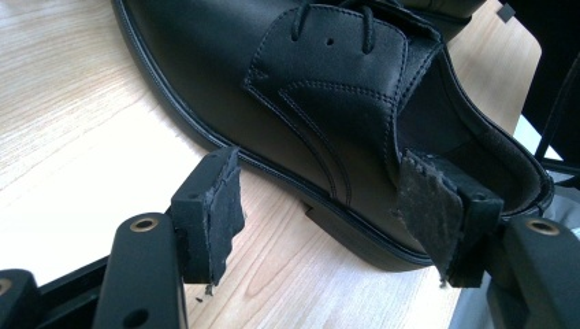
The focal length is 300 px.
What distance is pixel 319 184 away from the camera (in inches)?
6.50

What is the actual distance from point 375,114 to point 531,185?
0.291 feet

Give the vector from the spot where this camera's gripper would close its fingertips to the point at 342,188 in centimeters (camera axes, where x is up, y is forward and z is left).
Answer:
(-0.5, 4.2, -1.8)

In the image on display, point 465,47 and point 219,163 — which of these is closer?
point 219,163

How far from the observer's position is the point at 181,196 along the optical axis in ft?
0.240

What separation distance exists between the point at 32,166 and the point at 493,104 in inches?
16.15

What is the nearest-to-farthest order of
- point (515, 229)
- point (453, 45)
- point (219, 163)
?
point (515, 229), point (219, 163), point (453, 45)

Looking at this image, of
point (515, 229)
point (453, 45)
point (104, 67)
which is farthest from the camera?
point (453, 45)

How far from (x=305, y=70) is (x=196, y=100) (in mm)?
70

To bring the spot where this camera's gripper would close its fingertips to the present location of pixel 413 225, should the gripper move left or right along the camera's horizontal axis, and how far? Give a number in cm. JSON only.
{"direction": "right", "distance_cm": 3.1}

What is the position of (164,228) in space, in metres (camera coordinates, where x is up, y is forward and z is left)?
(-0.015, 0.068, 0.029)

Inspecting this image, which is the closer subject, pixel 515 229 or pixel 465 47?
pixel 515 229

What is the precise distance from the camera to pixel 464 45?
35.6 centimetres

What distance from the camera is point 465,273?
77 millimetres

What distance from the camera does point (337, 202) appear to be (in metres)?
0.169

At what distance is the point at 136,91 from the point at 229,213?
13.2 cm

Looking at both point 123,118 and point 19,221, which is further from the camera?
point 123,118

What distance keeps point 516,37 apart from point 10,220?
1.890 ft

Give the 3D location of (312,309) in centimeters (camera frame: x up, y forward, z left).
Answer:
(-8.6, 17.6, -1.3)

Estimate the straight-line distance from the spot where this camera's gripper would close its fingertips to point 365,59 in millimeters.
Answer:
60

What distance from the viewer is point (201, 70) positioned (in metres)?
0.160

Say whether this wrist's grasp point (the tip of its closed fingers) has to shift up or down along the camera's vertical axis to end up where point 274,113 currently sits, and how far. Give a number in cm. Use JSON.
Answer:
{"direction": "up", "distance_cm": 3.3}

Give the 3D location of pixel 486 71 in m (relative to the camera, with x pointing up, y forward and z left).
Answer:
(0.111, 0.354, -0.236)

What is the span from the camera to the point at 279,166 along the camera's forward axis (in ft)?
0.573

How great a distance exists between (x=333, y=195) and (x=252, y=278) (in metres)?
0.066

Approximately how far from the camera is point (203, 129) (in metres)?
0.178

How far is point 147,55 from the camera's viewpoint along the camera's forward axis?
17.7cm
